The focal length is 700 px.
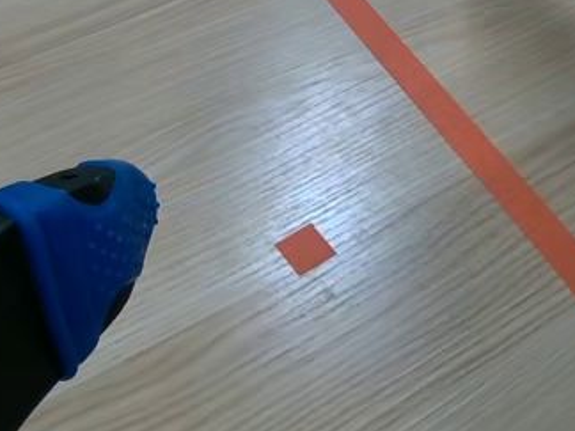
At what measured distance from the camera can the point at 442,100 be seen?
0.34 meters

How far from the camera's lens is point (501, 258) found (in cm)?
29.9

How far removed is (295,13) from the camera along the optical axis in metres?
0.37

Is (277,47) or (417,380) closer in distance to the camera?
(417,380)

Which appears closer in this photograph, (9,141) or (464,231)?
(464,231)

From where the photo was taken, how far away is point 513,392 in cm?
27.2

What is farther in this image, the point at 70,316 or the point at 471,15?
the point at 471,15

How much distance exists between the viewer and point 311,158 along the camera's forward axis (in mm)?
328

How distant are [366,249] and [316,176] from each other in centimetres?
4.3

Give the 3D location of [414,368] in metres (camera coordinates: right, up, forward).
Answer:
(0.051, -0.061, 0.279)

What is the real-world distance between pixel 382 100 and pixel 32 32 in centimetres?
18.3

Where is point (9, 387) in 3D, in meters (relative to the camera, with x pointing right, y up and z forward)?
(-0.032, -0.020, 0.087)

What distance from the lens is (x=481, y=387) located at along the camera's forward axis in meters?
0.27

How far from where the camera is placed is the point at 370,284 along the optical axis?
297mm

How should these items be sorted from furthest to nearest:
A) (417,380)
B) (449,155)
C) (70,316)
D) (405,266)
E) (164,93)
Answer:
(164,93) → (449,155) → (405,266) → (417,380) → (70,316)

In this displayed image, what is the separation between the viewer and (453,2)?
1.220 ft

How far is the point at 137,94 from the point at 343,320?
0.15 metres

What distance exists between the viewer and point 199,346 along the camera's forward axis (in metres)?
0.29

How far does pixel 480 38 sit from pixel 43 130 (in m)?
0.22

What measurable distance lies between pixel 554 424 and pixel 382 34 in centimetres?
20.9

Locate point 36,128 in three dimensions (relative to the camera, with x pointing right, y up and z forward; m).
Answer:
(-0.117, 0.041, 0.342)

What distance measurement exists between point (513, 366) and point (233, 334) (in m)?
0.11

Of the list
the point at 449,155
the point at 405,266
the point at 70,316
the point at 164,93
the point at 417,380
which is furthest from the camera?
the point at 164,93
